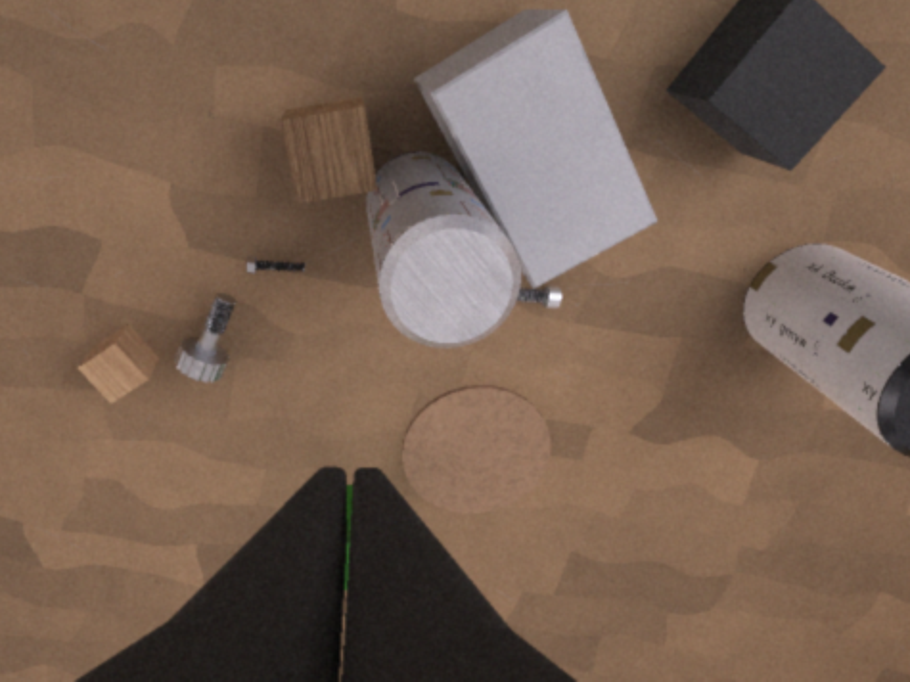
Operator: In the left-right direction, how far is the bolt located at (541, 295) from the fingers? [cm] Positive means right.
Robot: 9.6
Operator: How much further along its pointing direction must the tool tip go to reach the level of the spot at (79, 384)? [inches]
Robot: 11.9
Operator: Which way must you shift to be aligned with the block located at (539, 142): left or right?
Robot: right
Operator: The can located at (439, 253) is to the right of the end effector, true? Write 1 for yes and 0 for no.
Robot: 1
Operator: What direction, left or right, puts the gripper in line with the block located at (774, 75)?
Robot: right
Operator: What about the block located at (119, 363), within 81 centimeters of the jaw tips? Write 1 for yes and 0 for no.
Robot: 1
